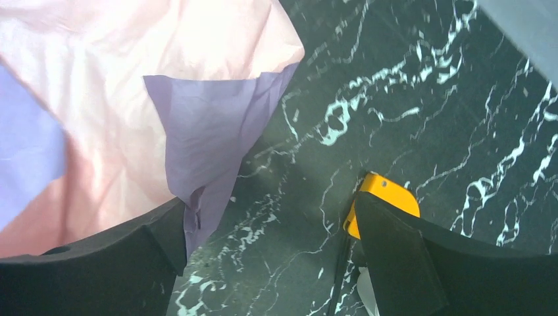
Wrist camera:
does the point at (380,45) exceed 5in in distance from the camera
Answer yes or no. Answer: Yes
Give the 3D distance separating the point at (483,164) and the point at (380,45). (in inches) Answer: 6.0in
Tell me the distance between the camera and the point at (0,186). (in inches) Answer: 8.5in
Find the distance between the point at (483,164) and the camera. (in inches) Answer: 10.8in
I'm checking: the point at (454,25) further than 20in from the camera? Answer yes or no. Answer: No
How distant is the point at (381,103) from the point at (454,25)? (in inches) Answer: 4.2in
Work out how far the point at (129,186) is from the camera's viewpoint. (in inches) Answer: 8.9in
